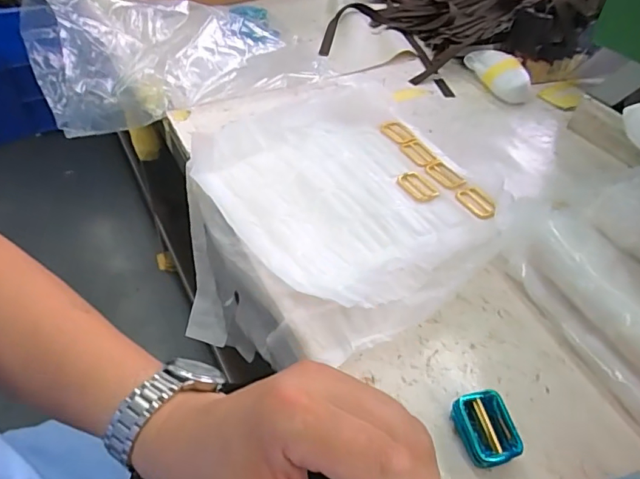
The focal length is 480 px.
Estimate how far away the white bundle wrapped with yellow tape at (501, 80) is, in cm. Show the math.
Endpoints: (480, 49), (527, 102)
True size ≈ 10.1 cm
Apparent size = sqrt((527 - 480)^2 + (102 - 49)^2) = 71 px
Distance = focal length * true size / apparent size = 480 * 10.1 / 71 = 68.3 cm
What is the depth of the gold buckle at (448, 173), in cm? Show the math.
Endpoints: (429, 164), (459, 187)
True size ≈ 4.3 cm
Apparent size = sqrt((459 - 429)^2 + (187 - 164)^2) = 38 px
Distance = focal length * true size / apparent size = 480 * 4.3 / 38 = 54.3 cm
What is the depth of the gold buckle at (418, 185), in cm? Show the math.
Endpoints: (401, 174), (432, 200)
True size ≈ 4.3 cm
Apparent size = sqrt((432 - 401)^2 + (200 - 174)^2) = 40 px
Distance = focal length * true size / apparent size = 480 * 4.3 / 40 = 51.6 cm
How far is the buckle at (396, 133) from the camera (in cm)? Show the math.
Endpoints: (380, 126), (417, 139)
True size ≈ 4.8 cm
Apparent size = sqrt((417 - 380)^2 + (139 - 126)^2) = 39 px
Distance = focal length * true size / apparent size = 480 * 4.8 / 39 = 59.1 cm
